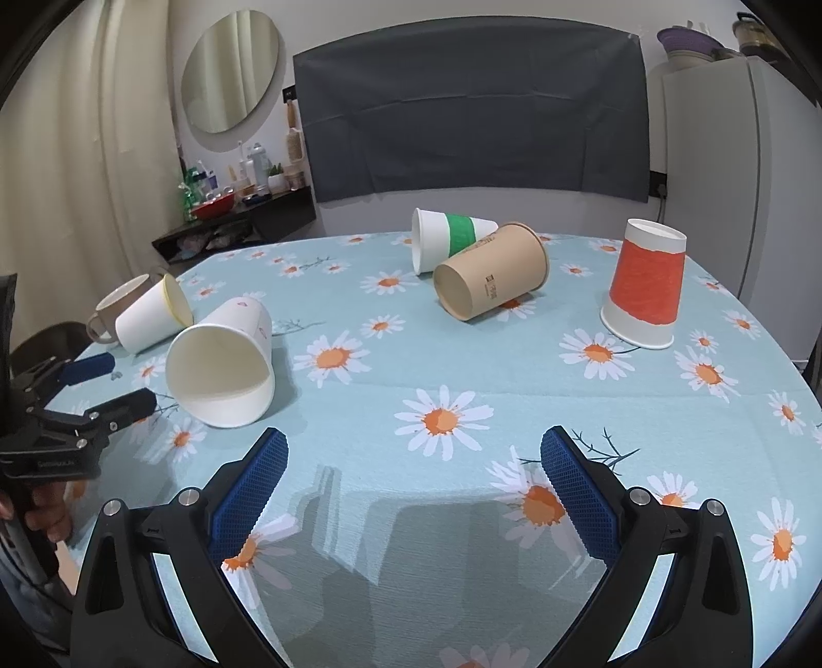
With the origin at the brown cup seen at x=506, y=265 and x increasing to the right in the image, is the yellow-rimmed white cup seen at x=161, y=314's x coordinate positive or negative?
Negative
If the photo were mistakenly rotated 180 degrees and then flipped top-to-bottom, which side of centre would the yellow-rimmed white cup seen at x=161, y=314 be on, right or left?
Right
